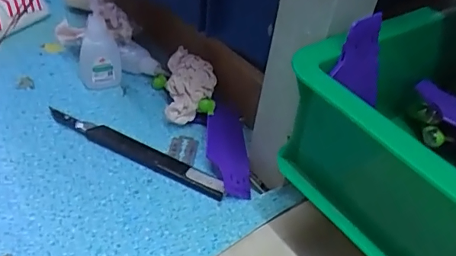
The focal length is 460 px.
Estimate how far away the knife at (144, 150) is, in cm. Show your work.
Opposite edges: (50, 110), (224, 192)
True size across the view ≈ 15.1 cm
Size in the image = sqrt((224 - 50)^2 + (192 - 110)^2) = 192 px
Distance = focal length * true size / size in the image = 460 * 15.1 / 192 = 36.2 cm
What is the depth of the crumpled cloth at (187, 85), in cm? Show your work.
Opposite edges: (182, 46), (182, 125)
True size across the view ≈ 6.8 cm
Size in the image = 125 - 46 = 79 px
Distance = focal length * true size / size in the image = 460 * 6.8 / 79 = 39.6 cm
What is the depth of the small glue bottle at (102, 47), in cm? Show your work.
Opposite edges: (98, 15), (98, 89)
True size across the view ≈ 6.8 cm
Size in the image = 89 - 15 = 74 px
Distance = focal length * true size / size in the image = 460 * 6.8 / 74 = 42.3 cm
